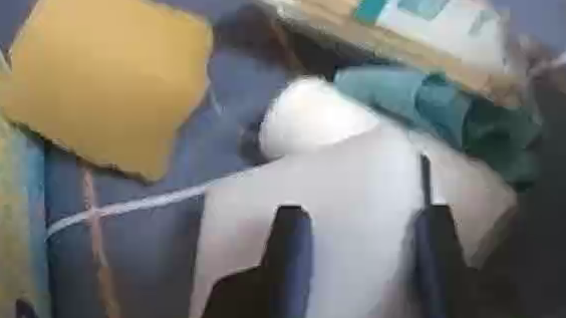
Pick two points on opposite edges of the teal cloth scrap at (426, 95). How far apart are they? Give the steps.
Actual size ≈ 6.2 cm
Edge pixels: (369, 64), (532, 153)
Apparent size = √((532 − 369)² + (153 − 64)²) = 186 px
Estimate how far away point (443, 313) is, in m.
0.084
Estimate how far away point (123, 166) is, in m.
0.190
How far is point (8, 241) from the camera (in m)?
0.150
